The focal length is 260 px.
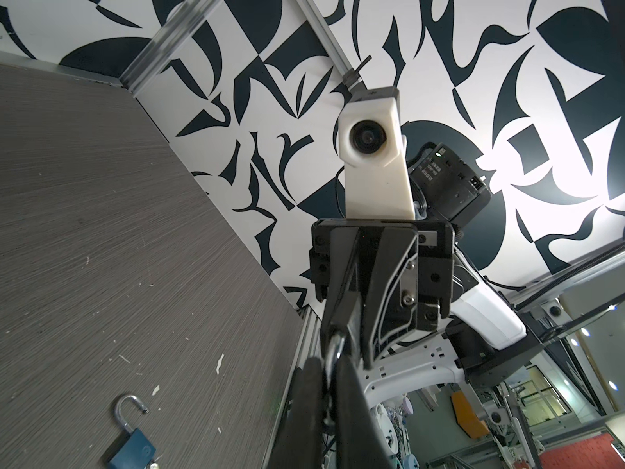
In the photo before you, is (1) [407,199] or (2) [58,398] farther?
(2) [58,398]

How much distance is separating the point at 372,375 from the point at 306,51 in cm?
65.5

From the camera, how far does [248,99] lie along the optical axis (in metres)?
0.66

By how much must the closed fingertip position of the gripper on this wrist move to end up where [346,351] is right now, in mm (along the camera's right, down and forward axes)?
(9, -5, 6)

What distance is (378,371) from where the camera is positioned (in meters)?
0.46

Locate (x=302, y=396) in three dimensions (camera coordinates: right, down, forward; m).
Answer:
(-0.002, 0.041, 0.073)

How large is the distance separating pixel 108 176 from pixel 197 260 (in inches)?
7.98

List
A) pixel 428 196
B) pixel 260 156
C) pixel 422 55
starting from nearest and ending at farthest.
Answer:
pixel 428 196, pixel 422 55, pixel 260 156

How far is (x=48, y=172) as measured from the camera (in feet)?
1.30

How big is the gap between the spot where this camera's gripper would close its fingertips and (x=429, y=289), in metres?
0.11

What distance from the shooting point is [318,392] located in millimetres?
74

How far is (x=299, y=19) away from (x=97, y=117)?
45.9cm

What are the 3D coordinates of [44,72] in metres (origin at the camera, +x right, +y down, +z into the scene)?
(-0.465, -0.263, 0.472)

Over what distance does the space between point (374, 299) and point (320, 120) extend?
1.955 feet

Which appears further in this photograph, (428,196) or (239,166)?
(239,166)

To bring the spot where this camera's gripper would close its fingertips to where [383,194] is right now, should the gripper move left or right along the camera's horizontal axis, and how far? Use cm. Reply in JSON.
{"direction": "right", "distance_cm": 4.4}

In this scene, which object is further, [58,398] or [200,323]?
[200,323]

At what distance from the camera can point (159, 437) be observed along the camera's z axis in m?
0.35

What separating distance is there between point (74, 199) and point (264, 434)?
0.47 meters

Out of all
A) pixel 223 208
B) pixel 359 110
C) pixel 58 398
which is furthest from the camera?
pixel 223 208

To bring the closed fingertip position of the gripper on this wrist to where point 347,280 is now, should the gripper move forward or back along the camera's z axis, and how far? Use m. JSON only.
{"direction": "forward", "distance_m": 0.047}

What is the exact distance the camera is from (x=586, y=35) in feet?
1.63

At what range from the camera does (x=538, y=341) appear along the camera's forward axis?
0.36 meters

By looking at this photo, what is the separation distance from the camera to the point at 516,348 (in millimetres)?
376

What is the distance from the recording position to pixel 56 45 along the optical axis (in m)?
0.49

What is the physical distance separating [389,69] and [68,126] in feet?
2.06

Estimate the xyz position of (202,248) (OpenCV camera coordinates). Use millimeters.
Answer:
(-231, 26, 575)
